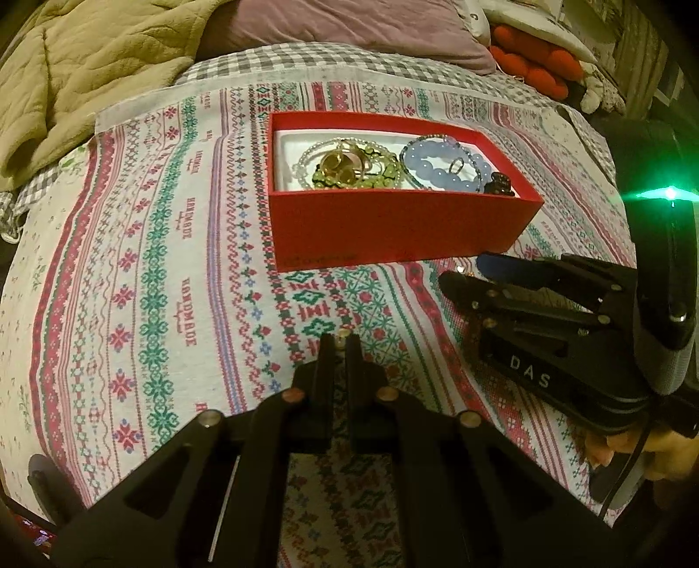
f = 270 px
From the look of it, the spot at [191, 373] is 4 in from the camera.
From the look of it, the spot at [478, 254] is 7 in from the camera.
From the look of it, the spot at [287, 320] is 5 in from the camera.
